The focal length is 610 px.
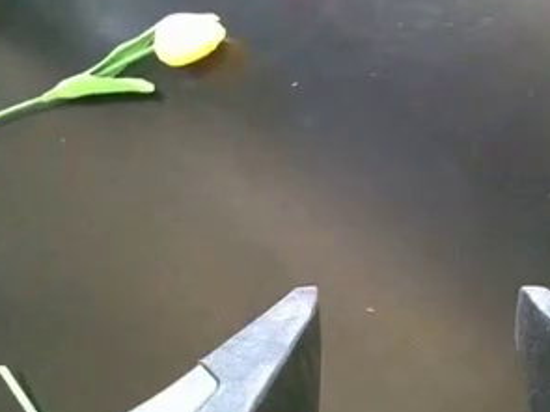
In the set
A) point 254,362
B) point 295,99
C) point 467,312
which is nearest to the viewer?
point 254,362

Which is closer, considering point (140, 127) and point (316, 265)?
point (316, 265)

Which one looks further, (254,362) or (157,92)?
(157,92)

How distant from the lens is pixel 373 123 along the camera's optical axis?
1.218ft

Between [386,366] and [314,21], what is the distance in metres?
0.24

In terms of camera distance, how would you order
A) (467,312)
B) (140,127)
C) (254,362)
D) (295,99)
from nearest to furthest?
(254,362)
(467,312)
(295,99)
(140,127)

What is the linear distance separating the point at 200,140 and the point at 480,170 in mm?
192

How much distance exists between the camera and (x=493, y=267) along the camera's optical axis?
0.31 metres

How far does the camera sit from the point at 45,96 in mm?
501

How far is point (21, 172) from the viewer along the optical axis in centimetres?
49.2

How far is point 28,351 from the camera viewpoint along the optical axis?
1.418ft

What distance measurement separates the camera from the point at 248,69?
1.406 feet

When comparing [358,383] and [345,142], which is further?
[345,142]

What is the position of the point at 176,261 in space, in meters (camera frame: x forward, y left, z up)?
(0.403, 0.061, -0.036)

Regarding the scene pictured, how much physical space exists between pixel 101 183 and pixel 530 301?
1.286 ft

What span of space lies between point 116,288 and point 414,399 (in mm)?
211

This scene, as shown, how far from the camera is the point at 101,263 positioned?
42.9 centimetres

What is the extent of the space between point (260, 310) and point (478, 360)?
0.430 feet

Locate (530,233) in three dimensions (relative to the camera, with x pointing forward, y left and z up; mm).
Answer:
(307, -137, -15)

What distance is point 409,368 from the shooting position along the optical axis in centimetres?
31.4

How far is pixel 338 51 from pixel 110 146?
0.590 ft

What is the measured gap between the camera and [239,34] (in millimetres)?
442

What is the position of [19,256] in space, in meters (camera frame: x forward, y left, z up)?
(0.465, 0.179, -0.036)
